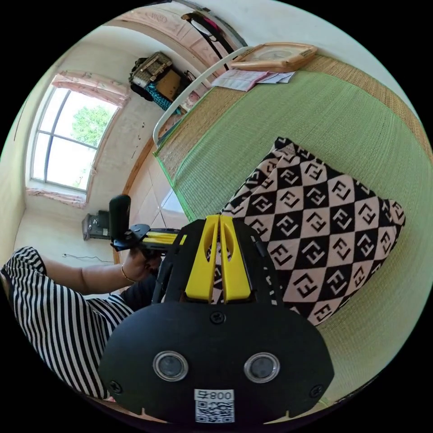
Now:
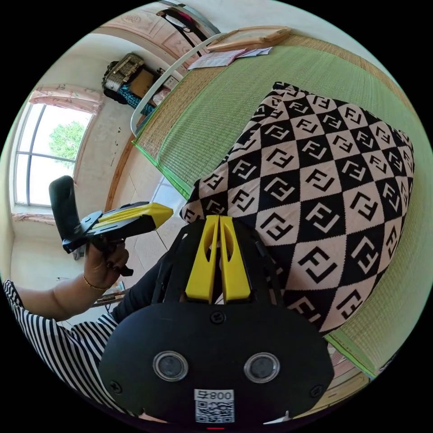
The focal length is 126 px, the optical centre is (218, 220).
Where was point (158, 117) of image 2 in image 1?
[178, 134]
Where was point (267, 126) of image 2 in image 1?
[255, 193]
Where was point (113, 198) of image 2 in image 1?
[130, 187]
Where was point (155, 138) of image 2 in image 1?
[174, 158]
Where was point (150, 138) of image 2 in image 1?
[170, 155]
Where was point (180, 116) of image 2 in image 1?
[197, 141]
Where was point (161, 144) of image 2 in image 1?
[178, 165]
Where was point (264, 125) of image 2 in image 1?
[253, 192]
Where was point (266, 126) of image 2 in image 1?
[254, 194]
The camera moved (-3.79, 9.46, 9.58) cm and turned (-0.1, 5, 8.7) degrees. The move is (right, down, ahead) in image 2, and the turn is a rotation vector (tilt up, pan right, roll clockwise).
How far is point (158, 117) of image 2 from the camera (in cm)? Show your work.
Same point in image 1: (178, 134)
Lens distortion: too large to triangulate
Depth by eye ≈ 54.1 cm
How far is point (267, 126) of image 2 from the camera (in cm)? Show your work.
Same point in image 1: (255, 193)
Lens distortion: too large to triangulate
Depth by eye ≈ 17.3 cm
